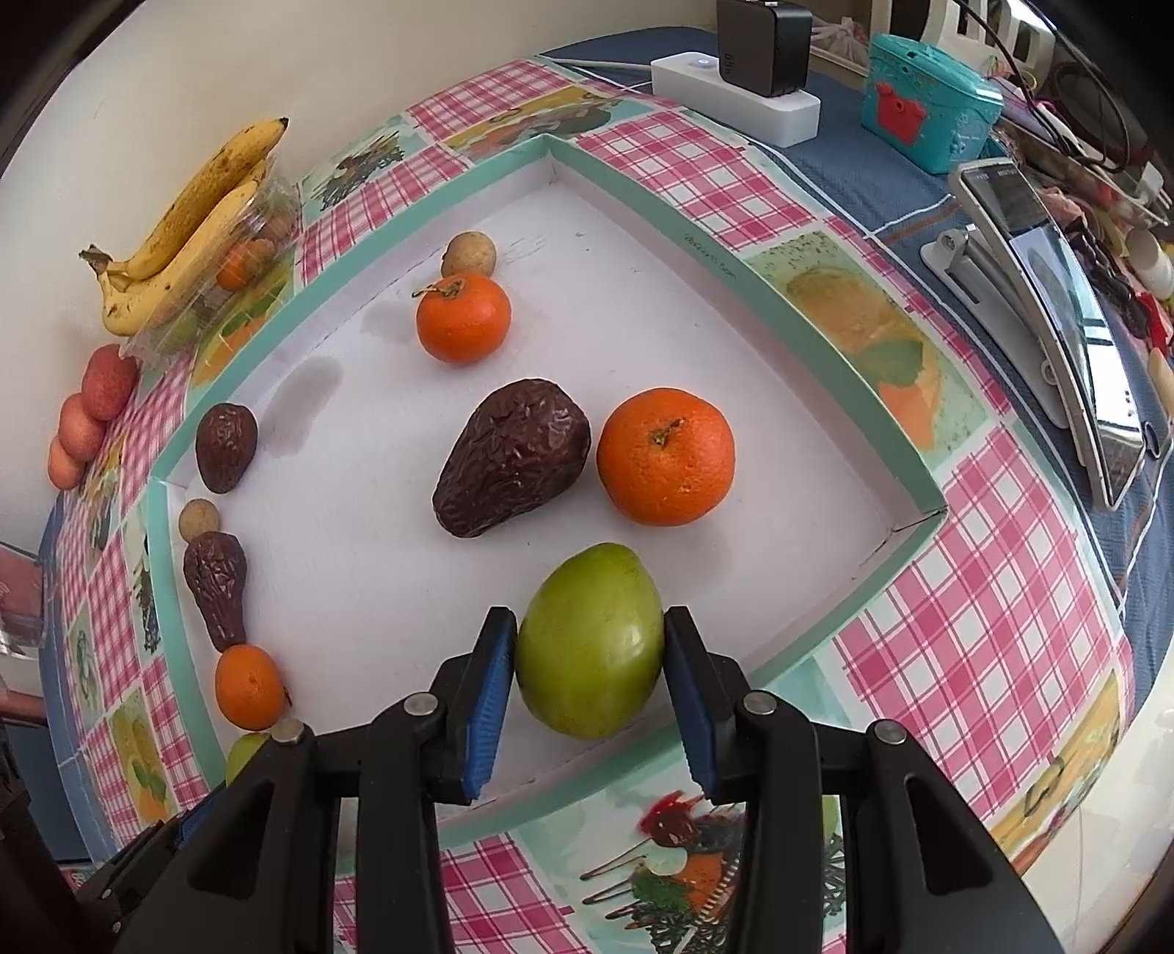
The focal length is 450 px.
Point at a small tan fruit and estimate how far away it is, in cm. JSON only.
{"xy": [469, 253], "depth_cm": 16.1}
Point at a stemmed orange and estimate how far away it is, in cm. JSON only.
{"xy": [666, 456], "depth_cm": 11.1}
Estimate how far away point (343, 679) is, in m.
0.14
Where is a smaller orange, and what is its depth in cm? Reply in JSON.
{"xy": [464, 316], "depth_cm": 14.1}
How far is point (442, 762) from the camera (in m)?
0.07
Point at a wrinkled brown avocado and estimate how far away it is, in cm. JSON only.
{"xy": [513, 458], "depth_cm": 12.0}
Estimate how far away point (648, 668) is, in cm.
10.2
